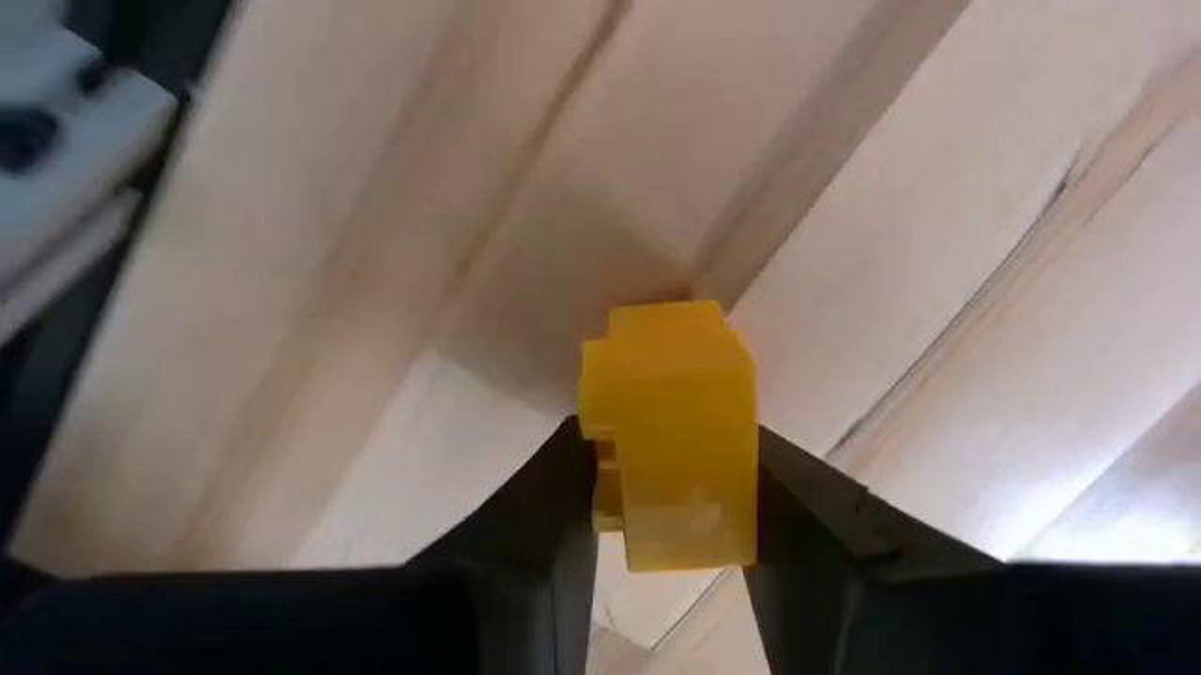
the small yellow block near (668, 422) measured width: 22 millimetres.
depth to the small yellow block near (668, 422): 82 millimetres.
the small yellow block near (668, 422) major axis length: 43 millimetres.
